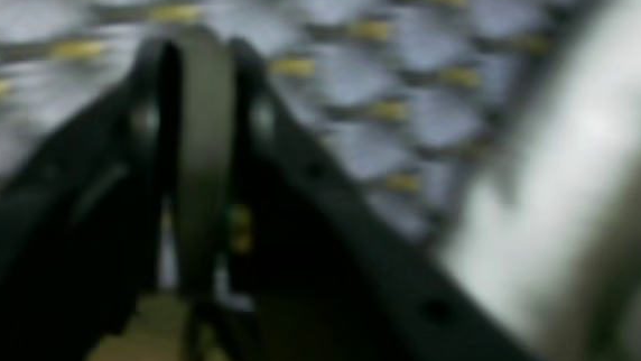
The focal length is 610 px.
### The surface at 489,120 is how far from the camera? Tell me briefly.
Roughly 218 millimetres.

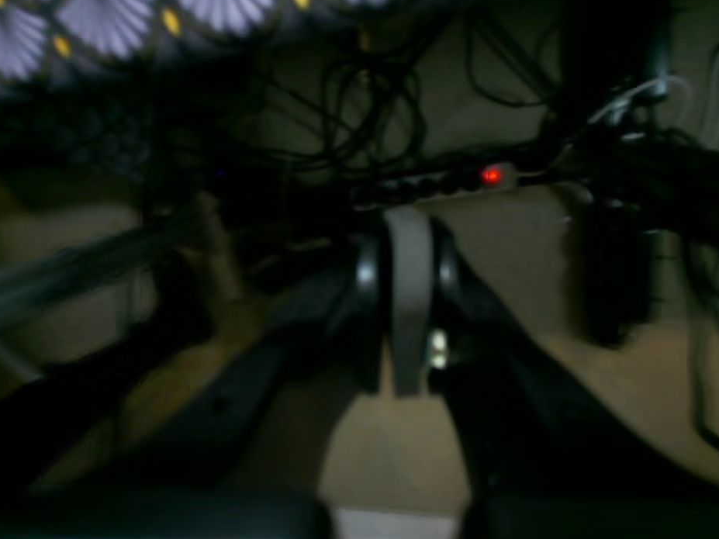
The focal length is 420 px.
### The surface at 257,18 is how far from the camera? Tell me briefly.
Roughly 116 millimetres.

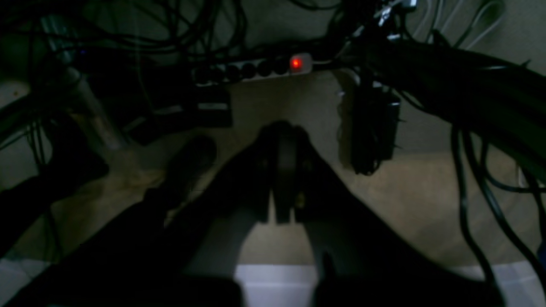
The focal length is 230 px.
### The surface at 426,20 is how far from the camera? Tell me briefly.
Roughly 279 millimetres.

